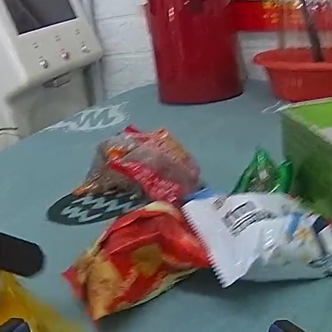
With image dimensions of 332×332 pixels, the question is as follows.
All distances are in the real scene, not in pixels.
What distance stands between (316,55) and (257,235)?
45.7 centimetres

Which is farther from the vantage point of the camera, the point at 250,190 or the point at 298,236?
the point at 250,190

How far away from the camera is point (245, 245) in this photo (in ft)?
0.775

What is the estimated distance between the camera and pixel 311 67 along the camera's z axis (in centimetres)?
53.9

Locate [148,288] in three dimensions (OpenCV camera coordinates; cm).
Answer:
(-1.0, 6.9, 25.1)

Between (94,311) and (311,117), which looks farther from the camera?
(311,117)

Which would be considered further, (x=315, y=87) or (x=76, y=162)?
(x=315, y=87)

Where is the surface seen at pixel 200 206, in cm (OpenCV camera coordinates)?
(2.1, 2.5, 28.3)

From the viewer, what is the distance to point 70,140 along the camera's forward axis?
60.0 cm

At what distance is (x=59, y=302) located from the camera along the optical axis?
0.270 meters

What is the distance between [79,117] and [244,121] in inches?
10.85

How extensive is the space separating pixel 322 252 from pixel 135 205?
0.590ft

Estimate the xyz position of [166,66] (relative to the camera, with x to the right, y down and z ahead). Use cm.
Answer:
(0.0, -15.2, 69.0)

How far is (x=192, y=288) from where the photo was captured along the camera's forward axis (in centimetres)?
26.6

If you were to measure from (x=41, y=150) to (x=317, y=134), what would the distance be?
390 millimetres

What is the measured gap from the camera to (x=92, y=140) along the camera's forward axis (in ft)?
1.895

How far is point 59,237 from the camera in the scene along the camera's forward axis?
352 mm

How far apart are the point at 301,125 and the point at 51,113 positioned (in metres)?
0.611

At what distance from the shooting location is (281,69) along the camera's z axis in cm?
56.4

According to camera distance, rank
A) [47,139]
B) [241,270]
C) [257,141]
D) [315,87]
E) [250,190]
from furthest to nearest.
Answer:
[47,139]
[315,87]
[257,141]
[250,190]
[241,270]

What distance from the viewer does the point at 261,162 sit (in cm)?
33.7

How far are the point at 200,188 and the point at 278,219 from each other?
0.392 ft

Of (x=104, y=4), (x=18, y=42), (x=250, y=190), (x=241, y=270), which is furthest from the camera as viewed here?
(x=104, y=4)
